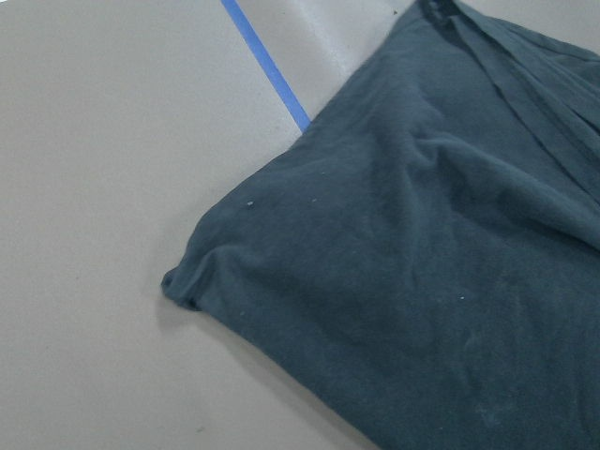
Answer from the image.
**Tell me the distance from the camera to the spot at pixel <246, 254>.**
Estimated at 10.0 inches.

**Tell me the distance from the camera to the spot at pixel <378, 132>.**
Estimated at 11.8 inches.

**Tell me the distance from the camera to the spot at pixel <348, 368>.**
Estimated at 9.7 inches.

**Tell me the distance from the camera to the spot at pixel <131, 194>.**
Estimated at 10.7 inches.

**Tell me the distance from the camera to the spot at pixel <417, 245>.**
Estimated at 11.0 inches.

**Tell me the distance from the camera to the spot at pixel <432, 395>.**
Estimated at 9.8 inches.

**Estimate the camera's range to the spot at pixel <41, 126>.**
That's 10.9 inches.

**How far are the spot at pixel <246, 254> and the spot at pixel <432, 395> from each other?**
Close to 5.3 inches.

